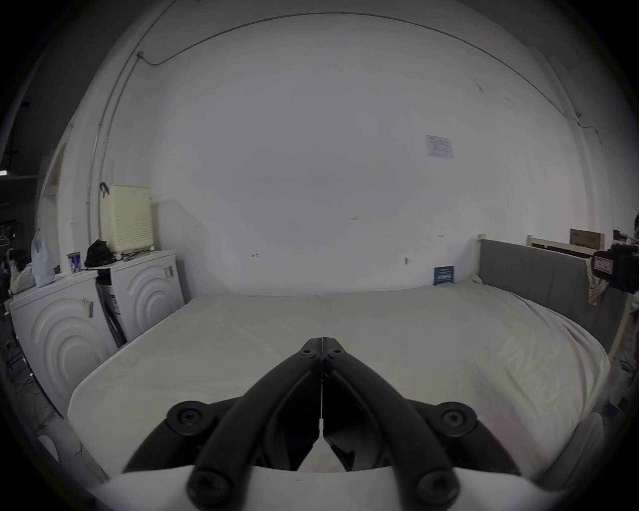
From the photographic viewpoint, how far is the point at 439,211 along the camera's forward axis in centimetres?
110.1

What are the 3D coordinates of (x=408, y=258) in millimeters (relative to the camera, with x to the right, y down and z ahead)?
(579, 18, 1158)

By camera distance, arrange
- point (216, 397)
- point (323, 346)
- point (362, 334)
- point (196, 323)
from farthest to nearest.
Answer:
point (196, 323) → point (362, 334) → point (216, 397) → point (323, 346)

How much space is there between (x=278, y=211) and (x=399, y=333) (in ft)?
3.10

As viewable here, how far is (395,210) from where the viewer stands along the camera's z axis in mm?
1115

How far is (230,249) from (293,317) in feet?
2.21

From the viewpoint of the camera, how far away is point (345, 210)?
44.31 inches

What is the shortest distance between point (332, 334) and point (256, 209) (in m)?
0.88

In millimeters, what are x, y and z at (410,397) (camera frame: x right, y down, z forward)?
(230, 360, 359)

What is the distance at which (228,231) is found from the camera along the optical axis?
117.2cm

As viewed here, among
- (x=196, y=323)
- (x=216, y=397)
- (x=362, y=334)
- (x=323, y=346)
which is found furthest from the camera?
(x=196, y=323)

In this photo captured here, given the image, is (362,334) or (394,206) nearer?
(362,334)

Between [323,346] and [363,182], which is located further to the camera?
[363,182]

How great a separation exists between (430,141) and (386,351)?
1.33 metres

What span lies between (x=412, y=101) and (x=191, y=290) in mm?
2206

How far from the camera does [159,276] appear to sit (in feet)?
3.00

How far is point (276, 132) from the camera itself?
3.446 ft

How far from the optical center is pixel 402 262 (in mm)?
1163

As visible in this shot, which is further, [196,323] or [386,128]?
[386,128]

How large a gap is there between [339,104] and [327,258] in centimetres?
104.8

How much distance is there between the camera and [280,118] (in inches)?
40.60

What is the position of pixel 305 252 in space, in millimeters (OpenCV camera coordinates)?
(-92, -26, 1174)

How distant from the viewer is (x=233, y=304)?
39.14 inches
